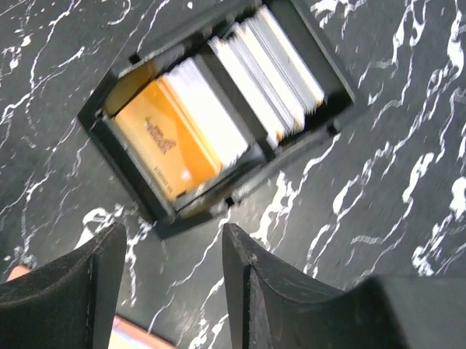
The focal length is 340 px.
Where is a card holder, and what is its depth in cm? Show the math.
Pixel: (117, 149)
Edges: (116, 174), (324, 35)
Span in the image = √((324 − 116)² + (174 − 35)²) = 250 px
Physical span ≈ 18.5 cm
Depth = focal length × physical span ÷ span in the image = 340 × 18.5 ÷ 250 = 25.2 cm
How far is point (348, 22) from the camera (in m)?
0.32
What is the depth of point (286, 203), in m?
0.31
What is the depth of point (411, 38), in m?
0.33
